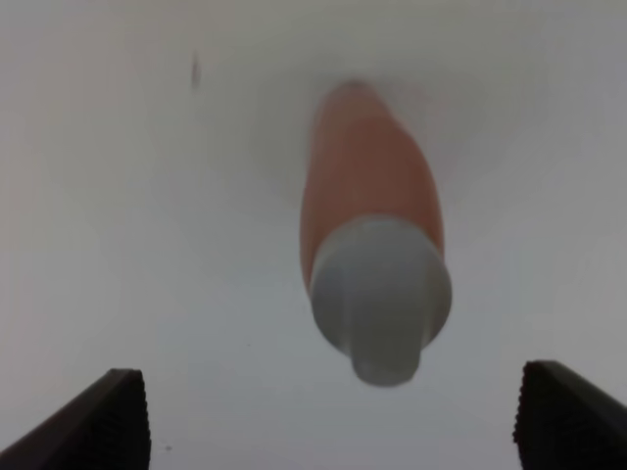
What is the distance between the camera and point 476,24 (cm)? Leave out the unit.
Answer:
19.8
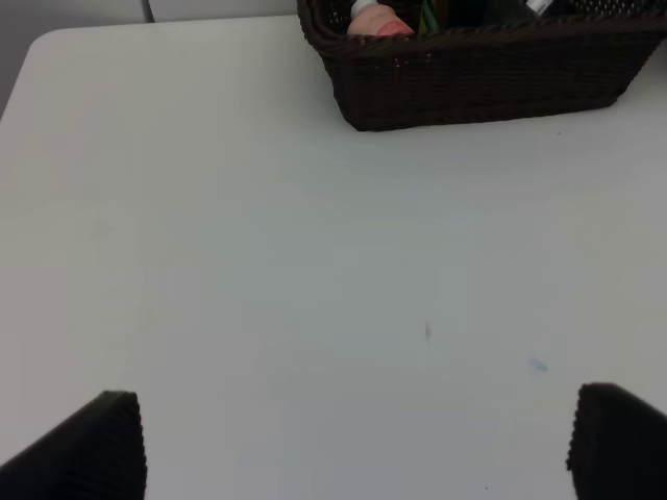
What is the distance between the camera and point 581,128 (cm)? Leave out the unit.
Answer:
52.4
